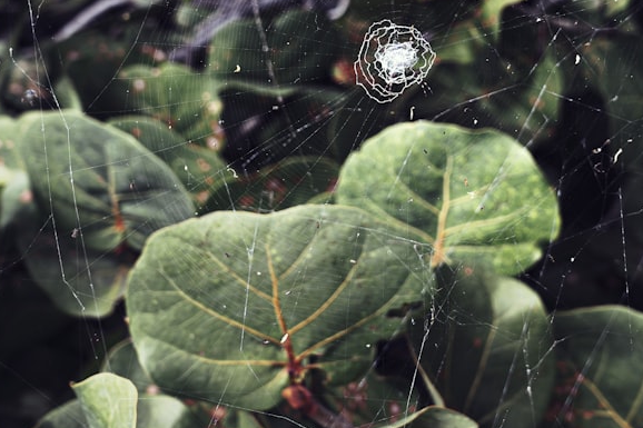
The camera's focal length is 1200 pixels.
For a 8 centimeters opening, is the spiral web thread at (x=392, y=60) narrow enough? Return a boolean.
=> True
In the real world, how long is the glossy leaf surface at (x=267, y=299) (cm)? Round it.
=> About 13 centimeters
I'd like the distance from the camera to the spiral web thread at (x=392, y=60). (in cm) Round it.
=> About 63 centimeters
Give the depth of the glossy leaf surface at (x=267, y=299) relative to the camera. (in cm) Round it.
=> About 53 centimeters
